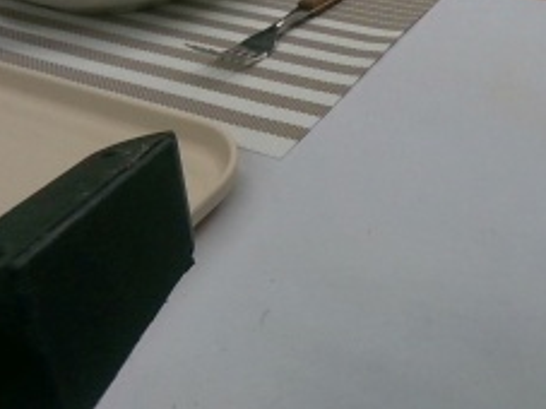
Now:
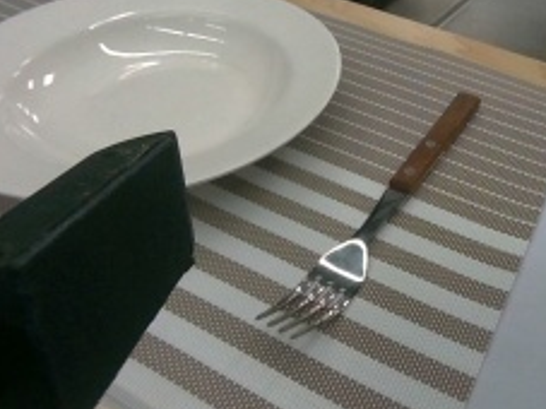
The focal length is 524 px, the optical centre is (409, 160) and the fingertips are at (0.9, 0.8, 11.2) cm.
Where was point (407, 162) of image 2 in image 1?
out of view
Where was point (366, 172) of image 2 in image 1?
[280, 7]
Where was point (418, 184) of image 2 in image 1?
[321, 10]
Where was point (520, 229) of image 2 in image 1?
[399, 28]
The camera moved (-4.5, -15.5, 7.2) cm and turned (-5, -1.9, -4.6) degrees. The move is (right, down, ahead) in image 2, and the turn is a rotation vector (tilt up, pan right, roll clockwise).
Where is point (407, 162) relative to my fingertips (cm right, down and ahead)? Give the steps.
In image 1: out of view, so can't triangulate
Depth by eye ≈ 28.8 cm
Right of the camera = (x - centre x) × depth / focal length = (407 - 409) × 28.8 / 524 = -0.1 cm
Down from the camera = (y - centre y) × depth / focal length = (162 - 160) × 28.8 / 524 = 0.1 cm
From the fingertips = (right, down, depth) - fingertips = (-0.1, 0.1, 28.8) - (0.9, 0.8, 11.2) = (-1.0, -0.7, 17.6) cm
Would closing now pinch that exact spot? no
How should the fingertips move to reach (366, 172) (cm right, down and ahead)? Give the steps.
In image 1: (280, 7)
Lens distortion: small
Without the rotation = (280, 7) rotated by (5, 1.9, 4.6) degrees = (309, -52)
Shift in y = -52 - 172 = -224 px
Pixels from centre = -52 - 160 = -212 px
Depth = (focal length × move down - pixels from centre × move ahead) / shift = (524 × (-15.5) - (-212) × 7.2) / (-224) = (-8122 - (-1526.4)) / (-224) = -6595.6 / (-224) = 29.4 cm
Right of the camera = (x - centre x) × depth / focal length = (366 - 409) × 29.4 / 524 = -2.4 cm
Down from the camera = (y - centre y) × depth / focal length = (172 - 160) × 29.4 / 524 = 0.7 cm
From the fingertips = (right, down, depth) - fingertips = (-2.4, 0.7, 29.4) - (0.9, 0.8, 11.2) = (-3.3, -0.1, 18.2) cm
Would closing now pinch that exact spot? no
